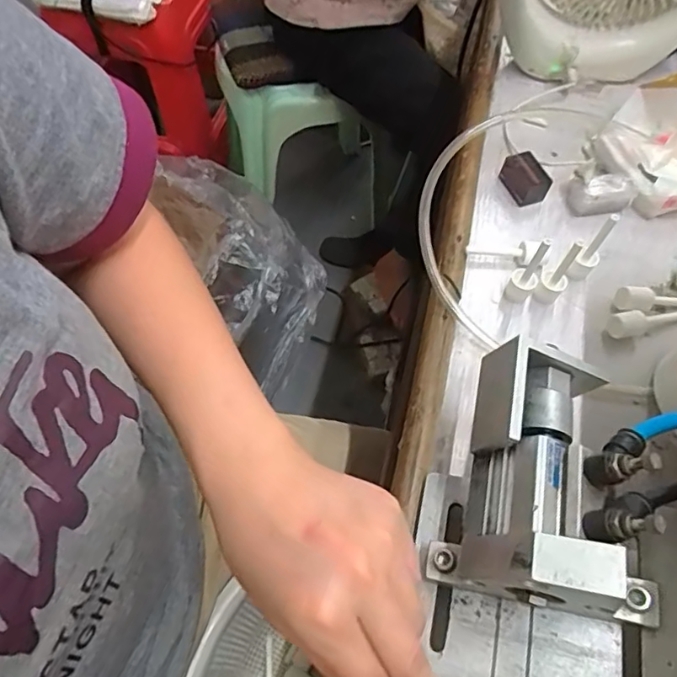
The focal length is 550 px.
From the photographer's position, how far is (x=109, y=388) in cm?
23.7

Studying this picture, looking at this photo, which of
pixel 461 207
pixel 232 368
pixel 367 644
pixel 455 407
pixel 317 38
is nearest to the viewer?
pixel 367 644

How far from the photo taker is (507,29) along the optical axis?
1.766 feet

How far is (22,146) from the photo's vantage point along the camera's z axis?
0.219 metres

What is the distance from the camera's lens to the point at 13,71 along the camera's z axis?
8.34 inches

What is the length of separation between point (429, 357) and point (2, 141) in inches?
10.91

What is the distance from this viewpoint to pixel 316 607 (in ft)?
0.677

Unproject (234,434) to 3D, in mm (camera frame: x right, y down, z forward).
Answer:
(-49, 45, 260)

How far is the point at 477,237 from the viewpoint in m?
0.453

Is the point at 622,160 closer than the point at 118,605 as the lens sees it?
No

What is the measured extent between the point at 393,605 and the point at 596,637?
11.9 cm

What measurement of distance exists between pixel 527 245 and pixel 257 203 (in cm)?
55.1

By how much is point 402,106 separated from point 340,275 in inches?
18.47

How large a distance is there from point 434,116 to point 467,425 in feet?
2.066

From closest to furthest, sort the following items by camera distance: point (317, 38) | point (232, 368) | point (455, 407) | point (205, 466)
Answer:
point (205, 466) < point (232, 368) < point (455, 407) < point (317, 38)

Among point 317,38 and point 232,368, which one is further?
point 317,38

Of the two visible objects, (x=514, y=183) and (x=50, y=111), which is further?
(x=514, y=183)

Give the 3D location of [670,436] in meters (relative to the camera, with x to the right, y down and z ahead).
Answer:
(0.221, 0.065, 0.370)

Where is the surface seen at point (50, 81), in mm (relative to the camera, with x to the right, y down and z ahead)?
(-120, -108, 230)

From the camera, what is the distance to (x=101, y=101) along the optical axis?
0.261 meters

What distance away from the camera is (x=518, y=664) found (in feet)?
0.899

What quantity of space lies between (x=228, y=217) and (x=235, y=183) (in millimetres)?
134

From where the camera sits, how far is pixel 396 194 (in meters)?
1.305
